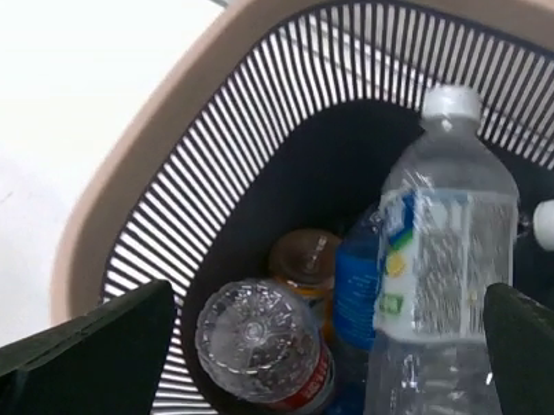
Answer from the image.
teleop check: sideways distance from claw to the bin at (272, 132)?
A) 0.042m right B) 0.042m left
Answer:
B
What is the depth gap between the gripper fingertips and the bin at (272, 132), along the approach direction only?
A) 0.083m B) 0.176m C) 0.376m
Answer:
B
